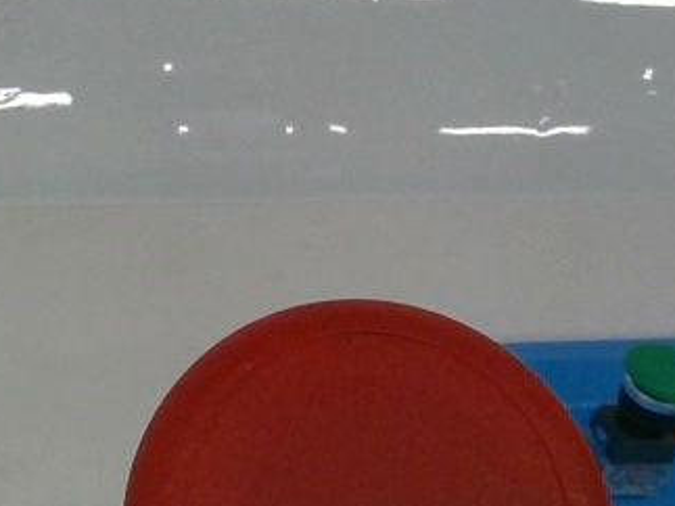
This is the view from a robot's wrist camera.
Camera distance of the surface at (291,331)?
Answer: It's about 71mm away.
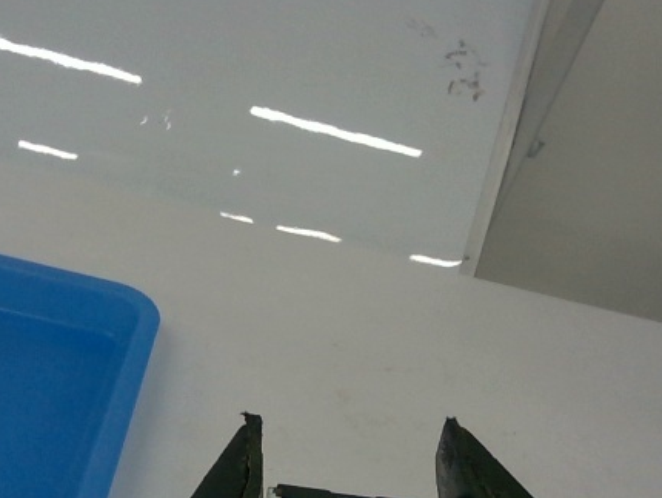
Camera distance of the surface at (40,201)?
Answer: It's about 552mm away.
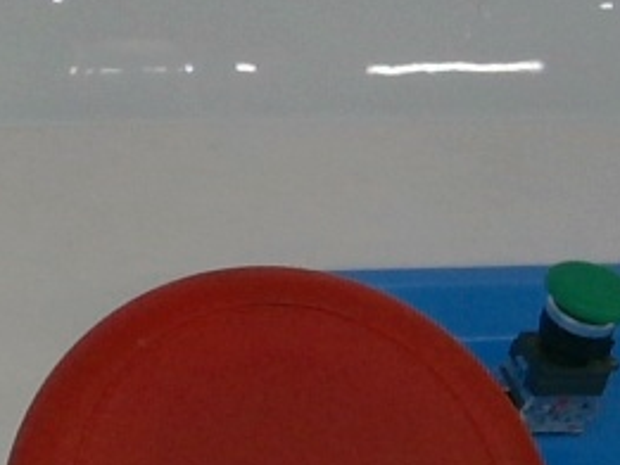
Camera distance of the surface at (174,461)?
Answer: It's about 65mm away.
